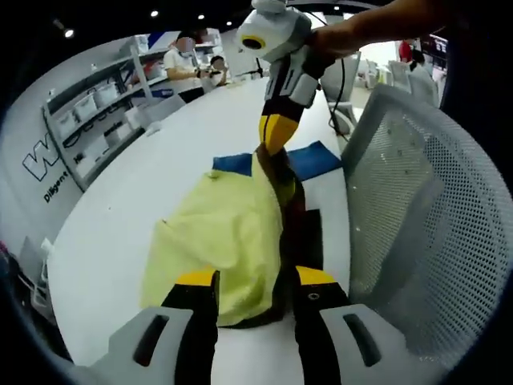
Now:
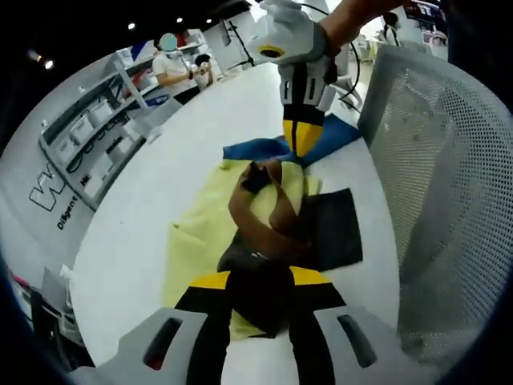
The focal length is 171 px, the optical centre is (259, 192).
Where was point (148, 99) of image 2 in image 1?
[155, 90]
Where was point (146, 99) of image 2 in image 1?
[152, 90]
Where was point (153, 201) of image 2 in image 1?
[142, 195]
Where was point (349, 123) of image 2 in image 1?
[333, 153]
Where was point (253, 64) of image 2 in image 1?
[262, 75]
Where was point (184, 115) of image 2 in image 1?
[184, 115]
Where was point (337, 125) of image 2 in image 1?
[322, 152]
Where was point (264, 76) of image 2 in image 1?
hidden
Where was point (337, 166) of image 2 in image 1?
[311, 192]
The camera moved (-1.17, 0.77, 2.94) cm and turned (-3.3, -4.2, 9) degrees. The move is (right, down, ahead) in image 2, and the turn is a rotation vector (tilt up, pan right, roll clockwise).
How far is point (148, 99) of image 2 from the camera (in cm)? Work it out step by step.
In image 1: (155, 90)
Lens distortion: too large to triangulate
Depth ≈ 249.4 cm
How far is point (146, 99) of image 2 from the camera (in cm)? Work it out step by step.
In image 1: (152, 90)
Lens distortion: too large to triangulate
Depth ≈ 243.8 cm
